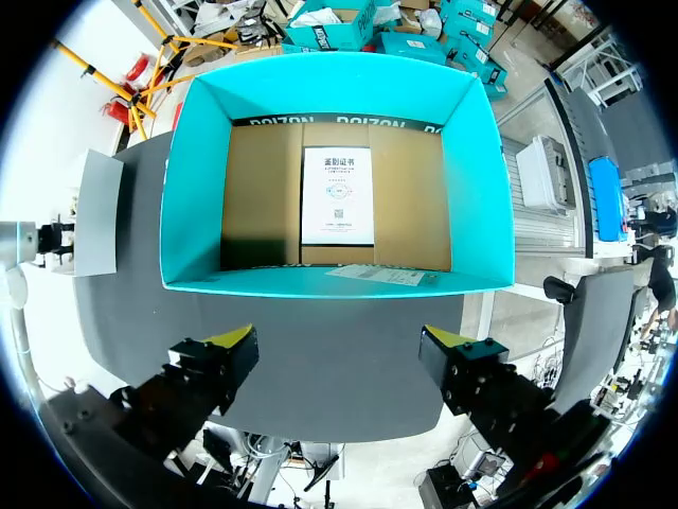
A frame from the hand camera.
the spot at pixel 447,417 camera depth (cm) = 111.9
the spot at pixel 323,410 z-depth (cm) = 35.5
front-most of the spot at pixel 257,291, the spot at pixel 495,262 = spot at pixel 257,291
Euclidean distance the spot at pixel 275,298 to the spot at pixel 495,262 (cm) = 32.9
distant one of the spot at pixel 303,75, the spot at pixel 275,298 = spot at pixel 275,298
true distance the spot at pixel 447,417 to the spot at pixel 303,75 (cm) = 183.8
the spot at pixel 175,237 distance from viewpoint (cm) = 21.2
